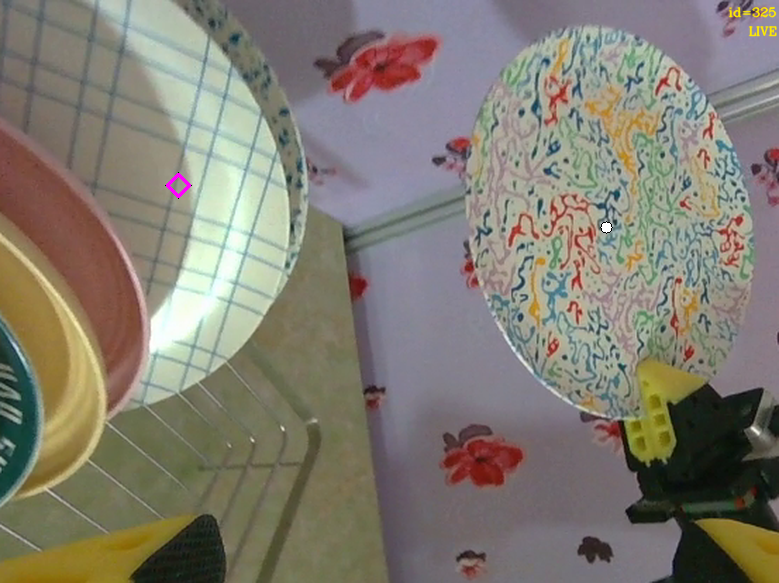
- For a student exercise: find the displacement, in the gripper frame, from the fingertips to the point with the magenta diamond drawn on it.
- left: 14.8 cm, then up: 0.0 cm, then forward: 22.5 cm
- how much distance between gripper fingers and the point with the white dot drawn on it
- around 29.9 cm
